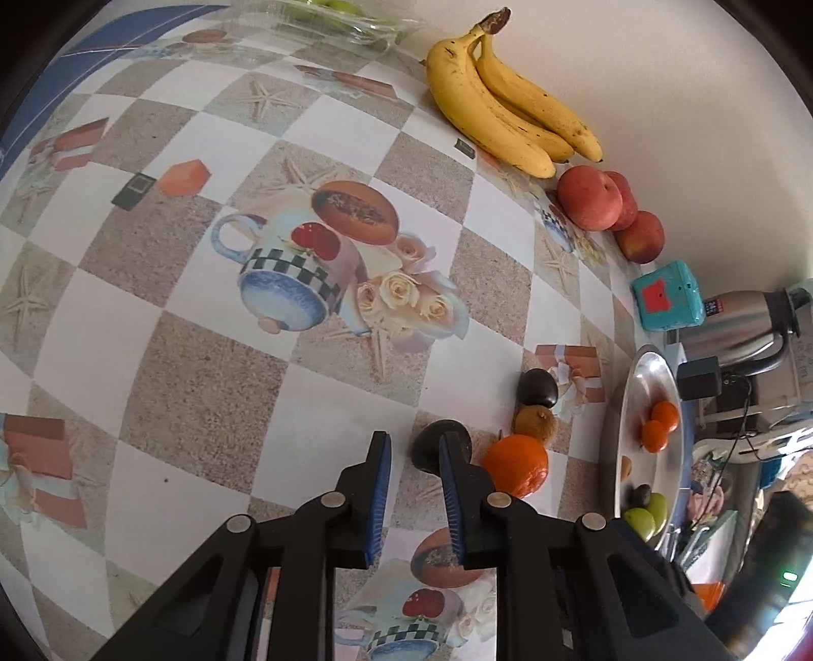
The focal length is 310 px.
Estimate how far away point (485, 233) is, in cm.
20.2
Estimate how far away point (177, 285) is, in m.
0.11
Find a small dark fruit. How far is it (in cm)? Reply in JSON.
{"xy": [537, 389], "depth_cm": 17.7}
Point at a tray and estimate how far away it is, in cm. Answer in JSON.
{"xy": [650, 382], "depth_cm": 29.1}
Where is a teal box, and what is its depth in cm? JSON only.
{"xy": [667, 295], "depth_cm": 28.6}
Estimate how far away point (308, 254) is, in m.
0.14
